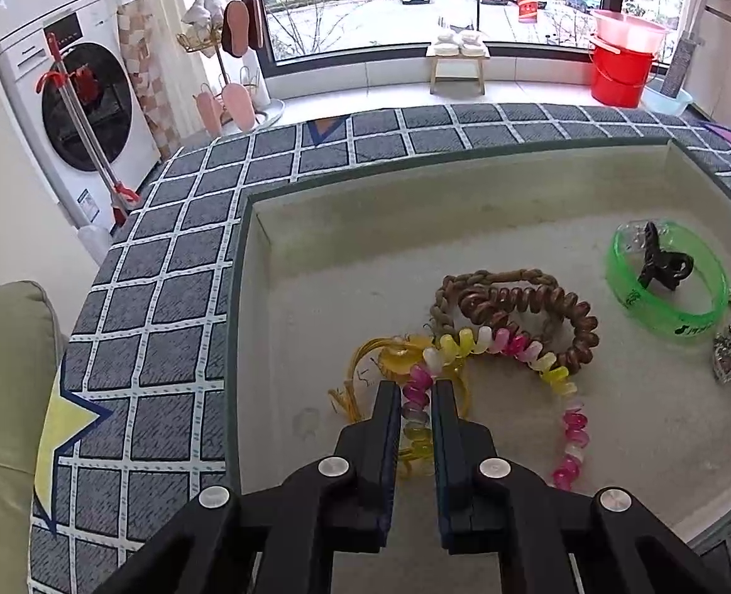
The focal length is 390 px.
Comparing how far the spot at pixel <303, 236> and the spot at pixel <297, 78> are from the camera, the nearer is the spot at pixel <303, 236>.
The distance from the camera to the spot at pixel <322, 95> is one thousand seven hundred nine millimetres.
The distance of the spot at pixel <314, 545> from the spot at pixel <303, 236> is about one hundred seventy-five millimetres.
The distance from the camera to the spot at pixel <364, 398> comes out to one hundred fifty millimetres.
The photo places the spot at pixel <466, 332> at a depth of one hundred thirty-one millimetres.
The spot at pixel <314, 545> appears at a camera distance of fifty-seven millimetres.
The real-world distance between the spot at pixel <297, 78> and the spot at pixel <364, 398> is approximately one thousand nine hundred eighteen millimetres.
